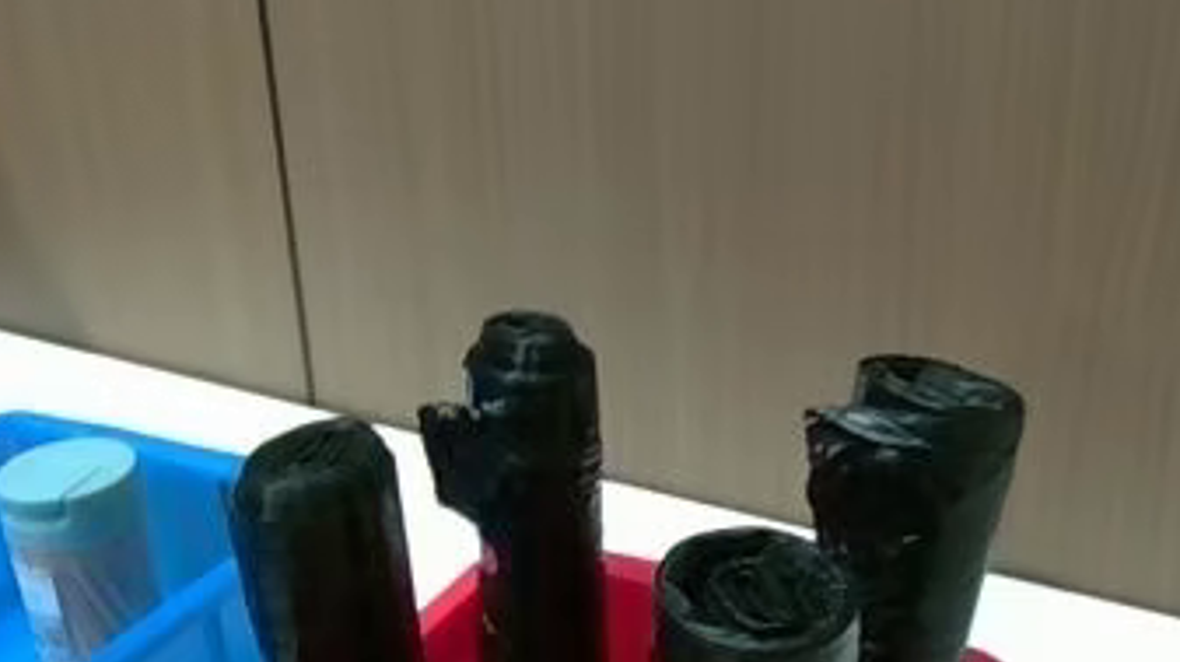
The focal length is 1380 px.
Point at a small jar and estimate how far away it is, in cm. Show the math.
Location: (71, 502)
Endpoints: (16, 569), (145, 537)
Apparent size = √((145 − 16)² + (569 − 537)²) = 133 px
Physical size ≈ 4.5 cm
Depth = focal length × physical size / apparent size = 1380 × 4.5 / 133 = 46.7 cm
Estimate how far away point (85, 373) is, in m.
0.79
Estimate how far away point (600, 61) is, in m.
0.59
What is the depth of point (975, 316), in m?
0.55
